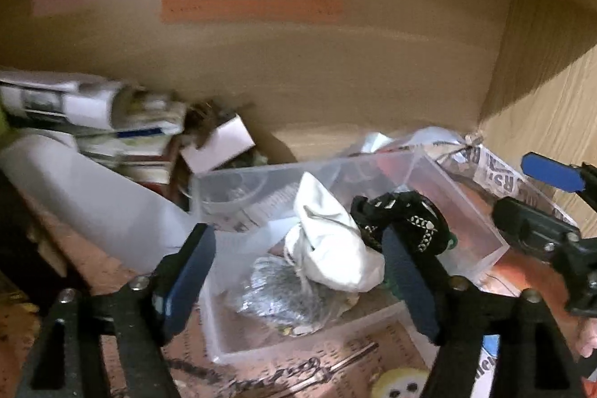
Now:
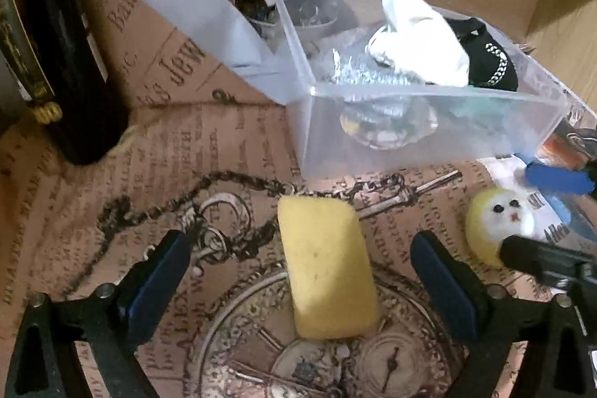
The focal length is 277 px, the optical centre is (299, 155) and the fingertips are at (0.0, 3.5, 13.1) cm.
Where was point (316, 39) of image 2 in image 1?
[245, 206]
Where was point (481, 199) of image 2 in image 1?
[382, 381]
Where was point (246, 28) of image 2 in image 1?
[175, 210]
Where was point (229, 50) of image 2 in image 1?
[164, 235]
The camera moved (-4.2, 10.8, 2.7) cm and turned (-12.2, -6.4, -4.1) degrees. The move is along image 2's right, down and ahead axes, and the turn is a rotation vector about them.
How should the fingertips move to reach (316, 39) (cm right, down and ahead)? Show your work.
Match in image 1: (245, 206)
Lens distortion: too large to triangulate
Estimated depth: about 26.7 cm
Right of the camera: about 1.7 cm
Down from the camera: about -12.0 cm
From the fingertips = (right, down, depth) - fingertips = (1.7, -12.0, 26.7) - (0.0, 3.5, 13.1) = (1.7, -15.5, 13.6) cm
Is that point where the fingertips would close? no
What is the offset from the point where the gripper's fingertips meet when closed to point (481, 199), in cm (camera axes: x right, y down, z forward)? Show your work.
Match in image 1: (382, 381)
Lens distortion: too large to triangulate
Estimated depth: about 13.8 cm
Right of the camera: about 10.8 cm
Down from the camera: about 2.6 cm
From the fingertips = (right, down, depth) - fingertips = (10.8, 2.6, 13.8) - (0.0, 3.5, 13.1) = (10.8, -0.9, 0.7) cm
Is that point where the fingertips would close? no
